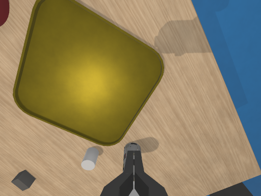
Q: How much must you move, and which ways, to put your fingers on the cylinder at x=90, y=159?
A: 12.3 centimetres left, 20.8 centimetres down and 19.1 centimetres forward
